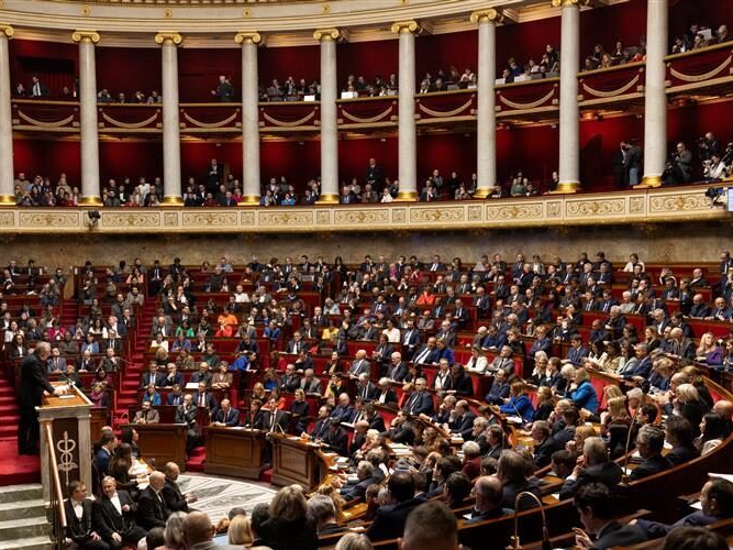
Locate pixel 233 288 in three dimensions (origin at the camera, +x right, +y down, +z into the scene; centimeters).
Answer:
(-357, 37, 2304)

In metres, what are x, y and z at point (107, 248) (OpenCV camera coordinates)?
(-7.86, -0.82, 25.98)

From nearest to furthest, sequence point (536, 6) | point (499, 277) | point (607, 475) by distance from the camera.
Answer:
point (607, 475)
point (499, 277)
point (536, 6)

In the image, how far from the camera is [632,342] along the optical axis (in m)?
12.9

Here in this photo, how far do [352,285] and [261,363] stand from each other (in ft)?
13.0

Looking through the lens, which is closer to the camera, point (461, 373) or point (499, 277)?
point (461, 373)

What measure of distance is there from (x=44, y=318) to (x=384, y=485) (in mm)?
12941

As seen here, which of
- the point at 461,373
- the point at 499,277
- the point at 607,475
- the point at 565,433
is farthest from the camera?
the point at 499,277

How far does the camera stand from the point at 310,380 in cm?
1611

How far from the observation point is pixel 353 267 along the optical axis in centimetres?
2540

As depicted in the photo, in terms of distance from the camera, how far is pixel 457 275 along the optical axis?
2049 centimetres

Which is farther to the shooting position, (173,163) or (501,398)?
(173,163)

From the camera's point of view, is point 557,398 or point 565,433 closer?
point 565,433

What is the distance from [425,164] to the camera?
28485mm

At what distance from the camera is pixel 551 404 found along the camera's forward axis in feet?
35.2

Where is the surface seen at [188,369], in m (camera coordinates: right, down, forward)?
(-3.53, 1.86, 17.04)

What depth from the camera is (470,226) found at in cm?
2339

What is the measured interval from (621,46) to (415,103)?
5939mm

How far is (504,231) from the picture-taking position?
2351 cm

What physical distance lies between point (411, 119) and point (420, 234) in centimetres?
351

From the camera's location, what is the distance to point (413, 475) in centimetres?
653

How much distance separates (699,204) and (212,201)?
14.3m

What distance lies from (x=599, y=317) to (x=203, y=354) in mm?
8095
